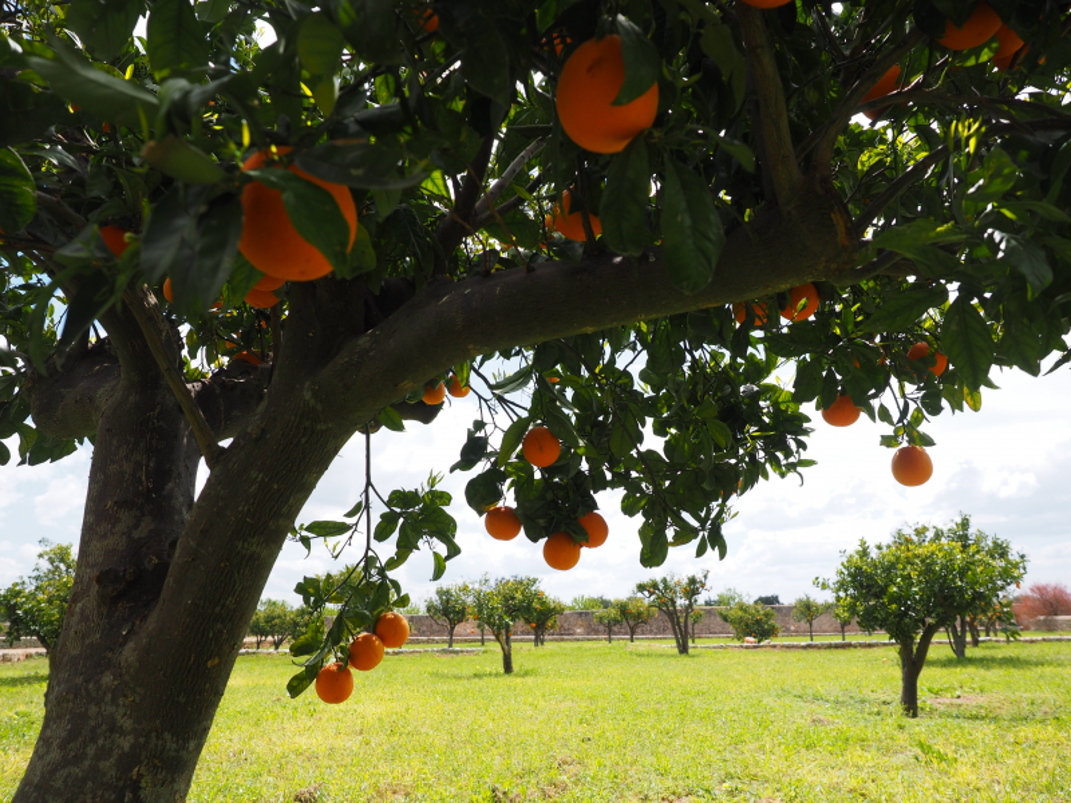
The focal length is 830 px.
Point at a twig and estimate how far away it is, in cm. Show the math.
Position in the image: (170, 370)
Opposite edges: (130, 288), (214, 465)
Span in pixels = sqrt((214 - 130)^2 + (465 - 288)^2) = 196 px
Physical span ≈ 20.8 cm
Distance from the camera = focal length * physical span / span in pixels = 830 * 20.8 / 196 = 88.1 cm
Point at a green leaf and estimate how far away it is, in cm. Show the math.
Position in the image: (94, 86)
Opposite edges: (27, 55), (153, 118)
Span in pixels = sqrt((153 - 27)^2 + (118 - 55)^2) = 141 px
Physical span ≈ 7.7 cm
Distance from the camera = focal length * physical span / span in pixels = 830 * 7.7 / 141 = 45.3 cm
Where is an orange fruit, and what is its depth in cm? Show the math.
Position in the image: (279, 228)
Opposite edges: (255, 153), (308, 280)
Span in pixels = sqrt((308 - 255)^2 + (280 - 153)^2) = 138 px
Physical span ≈ 8.5 cm
Distance from the camera = focal length * physical span / span in pixels = 830 * 8.5 / 138 = 51.1 cm
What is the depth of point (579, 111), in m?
0.55
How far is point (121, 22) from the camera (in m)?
0.62
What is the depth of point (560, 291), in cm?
76.6
